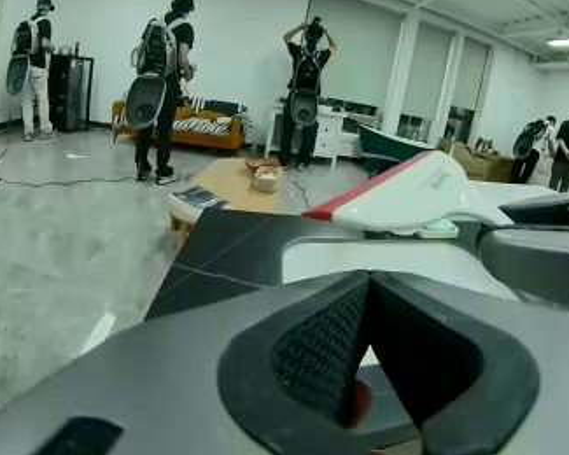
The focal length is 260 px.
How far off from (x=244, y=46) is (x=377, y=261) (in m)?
3.63

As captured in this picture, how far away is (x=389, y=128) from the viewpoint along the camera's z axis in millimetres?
3629

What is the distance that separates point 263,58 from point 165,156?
76.23 inches

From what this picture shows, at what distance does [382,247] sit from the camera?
56.7 cm

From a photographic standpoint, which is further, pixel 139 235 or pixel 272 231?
pixel 139 235

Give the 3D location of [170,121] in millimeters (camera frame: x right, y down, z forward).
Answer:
(-1068, -886, 2283)

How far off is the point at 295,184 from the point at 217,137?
114.4 cm

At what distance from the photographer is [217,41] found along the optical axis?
10.026 feet

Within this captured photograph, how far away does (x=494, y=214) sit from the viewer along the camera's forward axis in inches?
4.27

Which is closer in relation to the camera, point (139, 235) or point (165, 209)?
point (139, 235)

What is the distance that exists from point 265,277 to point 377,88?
3.92 meters

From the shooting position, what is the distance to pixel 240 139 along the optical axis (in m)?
3.24

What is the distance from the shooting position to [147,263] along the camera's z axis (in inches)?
61.78

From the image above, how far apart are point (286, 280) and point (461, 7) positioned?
4575mm

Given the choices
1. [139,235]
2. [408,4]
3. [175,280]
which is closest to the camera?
[175,280]

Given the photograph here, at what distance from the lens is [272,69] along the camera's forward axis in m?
3.23

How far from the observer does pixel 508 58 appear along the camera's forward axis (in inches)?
111.96

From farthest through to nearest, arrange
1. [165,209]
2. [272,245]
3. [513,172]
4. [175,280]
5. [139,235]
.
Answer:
[513,172]
[165,209]
[139,235]
[272,245]
[175,280]

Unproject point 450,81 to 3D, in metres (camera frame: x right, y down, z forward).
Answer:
(2.627, -2.275, 3.202)

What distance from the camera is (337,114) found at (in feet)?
10.09

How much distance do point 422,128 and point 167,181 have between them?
381.3 centimetres

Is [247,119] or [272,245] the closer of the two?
[272,245]

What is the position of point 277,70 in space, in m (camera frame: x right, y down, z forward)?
(-0.191, -2.101, 3.240)
